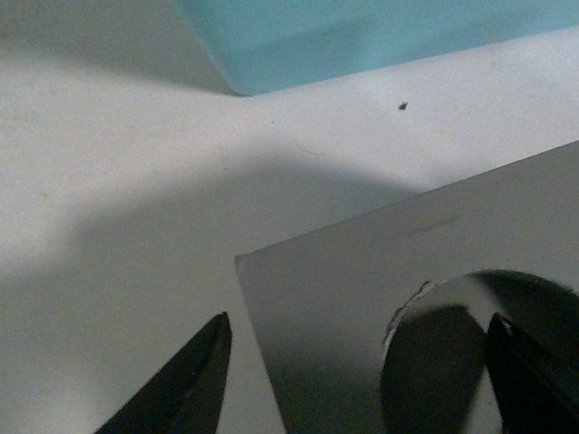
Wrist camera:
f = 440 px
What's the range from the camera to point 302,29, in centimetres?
13.8 cm
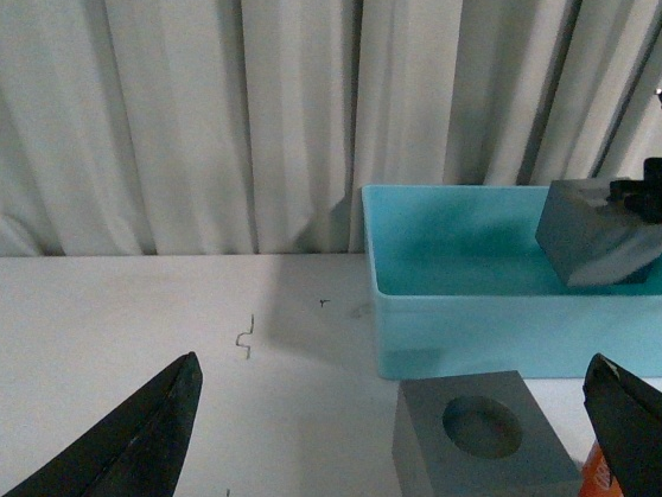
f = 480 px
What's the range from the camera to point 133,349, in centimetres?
48.1 cm
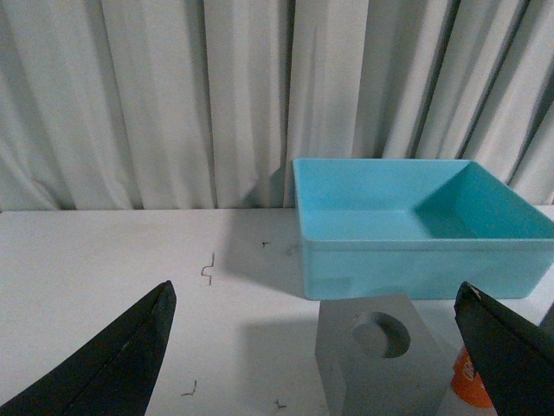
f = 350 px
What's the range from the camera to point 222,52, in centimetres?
47.2 cm
